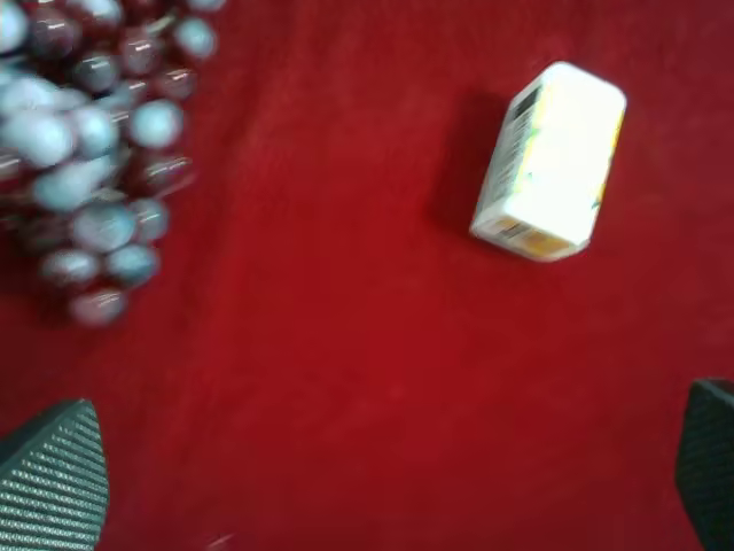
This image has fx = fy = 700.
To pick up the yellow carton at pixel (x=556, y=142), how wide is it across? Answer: 0.056 m.
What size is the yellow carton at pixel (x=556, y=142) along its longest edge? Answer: 0.088 m.
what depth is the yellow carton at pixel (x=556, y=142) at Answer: 0.313 m.
